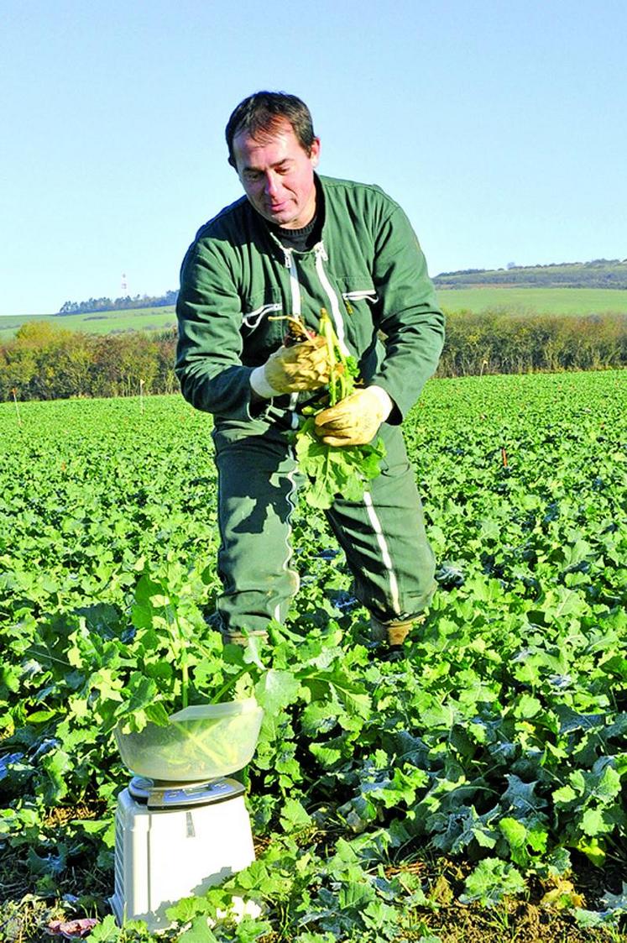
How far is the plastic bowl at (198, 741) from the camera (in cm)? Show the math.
Edges: (117, 748), (260, 730)
Actual size: about 36.8 cm
Size in pixels = sqrt((260 - 117)^2 + (748 - 730)^2) = 144 px
Focal length: about 1030 px
Distance from the camera = focal length * actual size / size in pixels = 1030 * 36.8 / 144 = 263.2 cm
